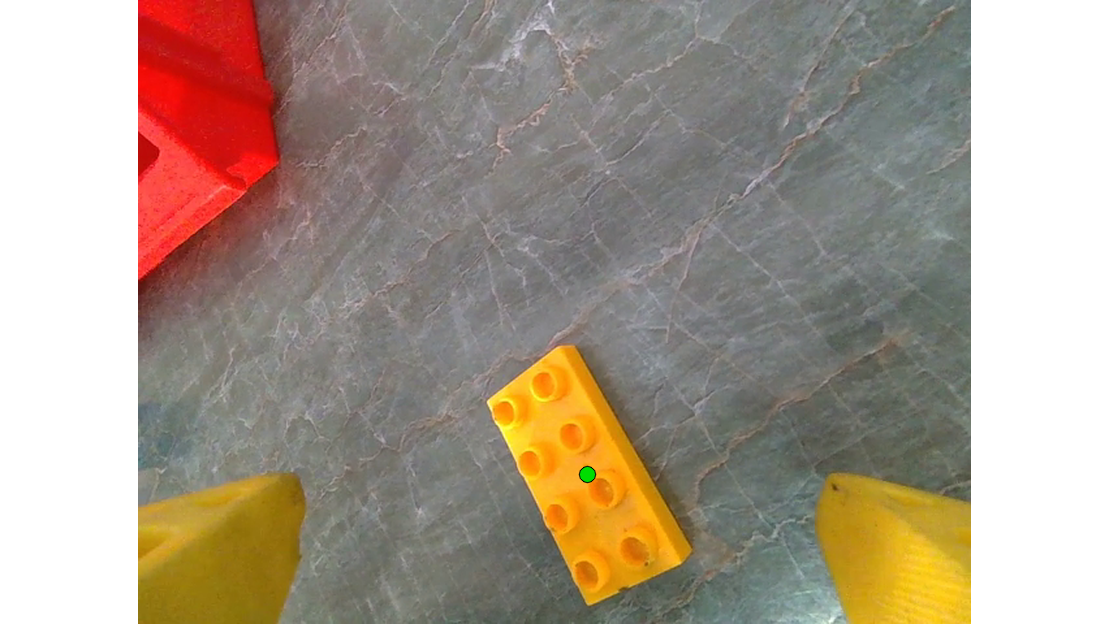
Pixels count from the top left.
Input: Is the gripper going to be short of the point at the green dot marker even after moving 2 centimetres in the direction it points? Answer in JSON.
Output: {"result": true}
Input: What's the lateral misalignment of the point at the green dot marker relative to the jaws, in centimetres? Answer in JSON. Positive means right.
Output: {"right_cm": 0.7}
